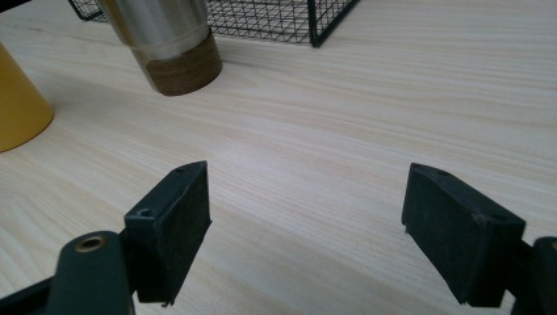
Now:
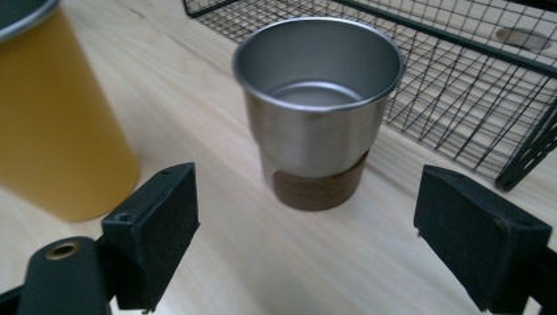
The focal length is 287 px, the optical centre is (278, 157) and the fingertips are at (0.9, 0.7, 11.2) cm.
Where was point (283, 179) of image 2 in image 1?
[154, 66]
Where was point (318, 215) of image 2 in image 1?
[193, 93]
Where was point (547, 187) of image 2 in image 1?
[346, 38]
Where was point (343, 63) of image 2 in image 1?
out of view
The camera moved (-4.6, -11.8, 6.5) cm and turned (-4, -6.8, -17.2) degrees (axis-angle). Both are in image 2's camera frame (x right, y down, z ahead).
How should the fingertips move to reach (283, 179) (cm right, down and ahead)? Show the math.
Match in image 1: (154, 66)
Lens distortion: small
With the camera's turn undone = (154, 66) rotated by (4, 6.8, 17.2) degrees = (224, 20)
Parallax in y = 20 - 179 = -159 px
Pixels from centre = 20 - 157 = -137 px
Depth = (focal length * move down - pixels from centre * move ahead) / parallax = (287 * (-11.8) - (-137) * 6.5) / (-159) = (-3386.6 - (-890.5)) / (-159) = -2496.1 / (-159) = 15.7 cm
Right of the camera = (x - centre x) * depth / focal length = (283 - 278) * 15.7 / 287 = 0.3 cm
Down from the camera = (y - centre y) * depth / focal length = (179 - 157) * 15.7 / 287 = 1.2 cm
From the fingertips = (right, down, depth) - fingertips = (0.3, 1.2, 15.7) - (0.9, 0.7, 11.2) = (-0.6, 0.5, 4.5) cm
Is that point where the fingertips would close? no
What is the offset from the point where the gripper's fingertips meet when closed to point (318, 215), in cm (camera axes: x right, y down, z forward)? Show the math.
Match in image 1: (193, 93)
Lens distortion: small
With the camera's turn undone = (193, 93) rotated by (4, 6.8, 17.2) degrees = (252, 56)
Parallax in y = 56 - 215 = -159 px
Pixels from centre = 56 - 157 = -101 px
Depth = (focal length * move down - pixels from centre * move ahead) / parallax = (287 * (-11.8) - (-101) * 6.5) / (-159) = (-3386.6 - (-656.5)) / (-159) = -2730.1 / (-159) = 17.2 cm
Right of the camera = (x - centre x) * depth / focal length = (318 - 278) * 17.2 / 287 = 2.4 cm
Down from the camera = (y - centre y) * depth / focal length = (215 - 157) * 17.2 / 287 = 3.5 cm
From the fingertips = (right, down, depth) - fingertips = (2.4, 3.5, 17.2) - (0.9, 0.7, 11.2) = (1.5, 2.8, 6.0) cm
Is that point where the fingertips would close? no
